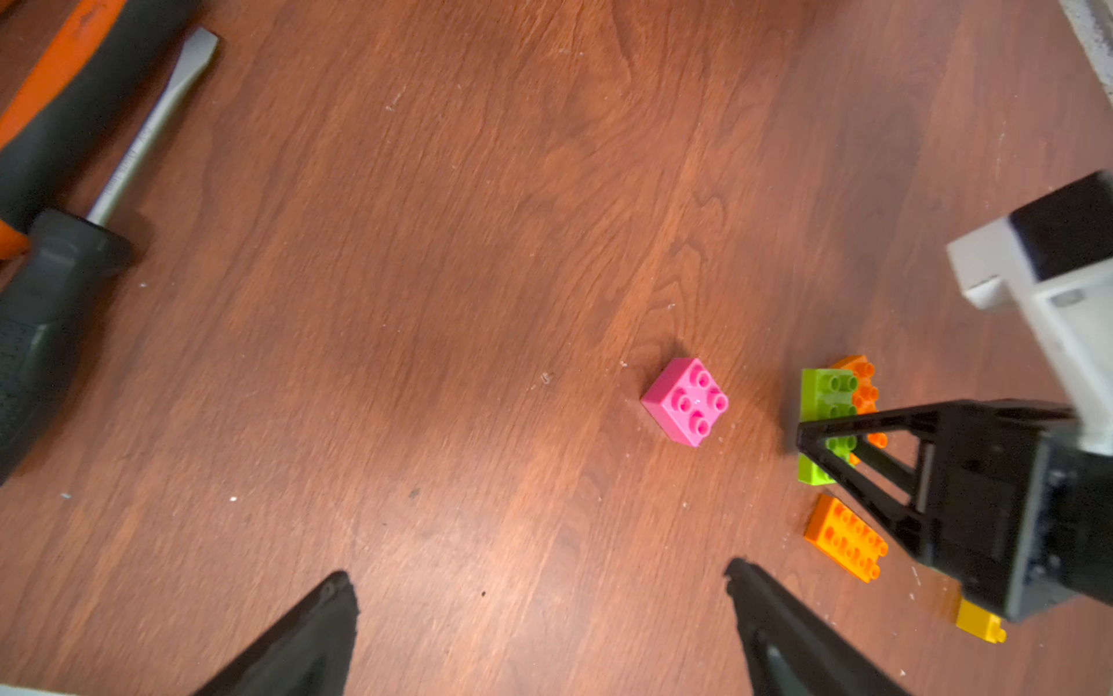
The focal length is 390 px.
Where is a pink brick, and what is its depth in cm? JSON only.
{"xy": [686, 402], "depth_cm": 20.3}
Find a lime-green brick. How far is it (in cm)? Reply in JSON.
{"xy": [829, 387], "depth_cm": 24.2}
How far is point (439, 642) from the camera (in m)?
0.18
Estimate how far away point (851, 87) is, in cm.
27.8
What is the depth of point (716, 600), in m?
0.24
